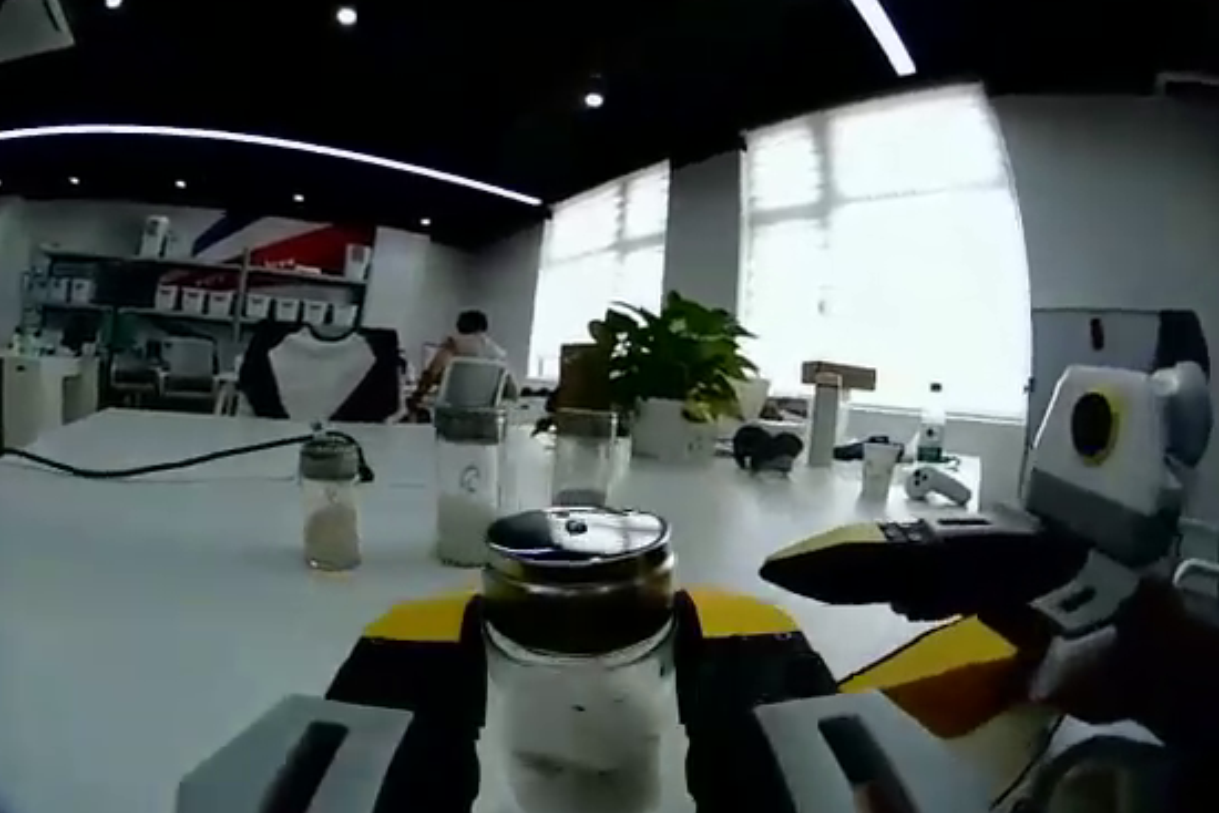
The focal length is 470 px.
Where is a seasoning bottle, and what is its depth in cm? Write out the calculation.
Location: (468, 430)
Endpoints: (437, 486), (499, 486)
Size in the image = 499 - 437 = 62 px
Real size ≈ 4.7 cm
Distance from the camera = focal length · real size / size in the image = 470 · 4.7 / 62 = 35.6 cm
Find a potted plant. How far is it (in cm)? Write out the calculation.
Location: (670, 364)
Endpoints: (607, 392), (750, 362)
Size in the image = √((750 - 607)² + (392 - 362)²) = 146 px
Real size ≈ 32.5 cm
Distance from the camera = focal length · real size / size in the image = 470 · 32.5 / 146 = 104.6 cm
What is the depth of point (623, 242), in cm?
359.5
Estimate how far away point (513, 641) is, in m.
0.089
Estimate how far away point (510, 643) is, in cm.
8.9
